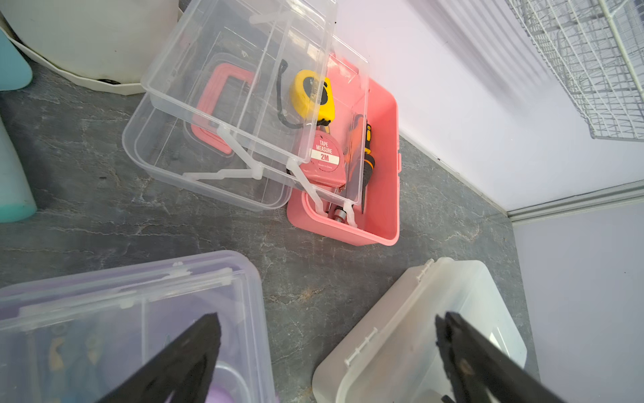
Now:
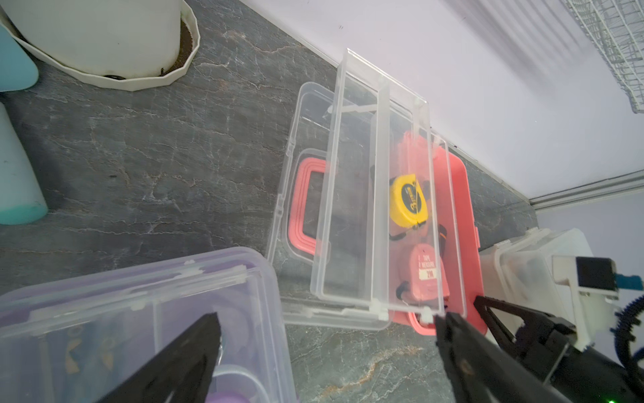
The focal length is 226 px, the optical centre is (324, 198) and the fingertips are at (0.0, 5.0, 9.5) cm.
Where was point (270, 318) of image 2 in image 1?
[252, 318]
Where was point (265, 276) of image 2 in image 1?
[250, 278]
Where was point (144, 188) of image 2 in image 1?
[134, 190]
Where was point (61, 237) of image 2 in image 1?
[48, 236]
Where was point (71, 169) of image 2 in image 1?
[61, 169]
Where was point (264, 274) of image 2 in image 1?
[249, 276]
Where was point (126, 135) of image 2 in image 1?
[117, 137]
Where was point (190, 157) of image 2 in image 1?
[181, 161]
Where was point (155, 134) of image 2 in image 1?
[147, 138]
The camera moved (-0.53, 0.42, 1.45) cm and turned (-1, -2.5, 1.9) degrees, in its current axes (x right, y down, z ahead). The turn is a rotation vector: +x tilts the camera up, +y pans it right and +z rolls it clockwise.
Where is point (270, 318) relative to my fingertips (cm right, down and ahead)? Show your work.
Same point in image 1: (252, 318)
Lens distortion: small
With the camera's turn undone = (252, 318) rotated by (1, 2.5, -1.9) degrees = (267, 314)
Parallax in y = 314 − 318 = -4 px, too small to triangulate
Depth ≈ 17.4 cm
Right of the camera ≈ -4.2 cm
Down from the camera ≈ 8.7 cm
Offset = (right, down, depth) − fingertips = (-4.2, 8.7, 17.4) − (0.0, 5.0, 9.5) = (-4.2, 3.7, 7.9) cm
If I closed now, would that point be between the fingertips? no
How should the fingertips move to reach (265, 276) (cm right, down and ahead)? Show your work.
Same point in image 1: (250, 278)
Lens distortion: small
With the camera's turn undone = (250, 278) rotated by (1, 2.5, -1.9) degrees = (264, 275)
Parallax in x = 264 − 265 = -1 px, too small to triangulate
Depth ≈ 18.3 cm
Right of the camera ≈ -4.8 cm
Down from the camera ≈ 5.9 cm
Offset = (right, down, depth) − fingertips = (-4.8, 5.9, 18.3) − (0.0, 5.0, 9.5) = (-4.8, 0.9, 8.8) cm
If I closed now, would that point be between the fingertips? no
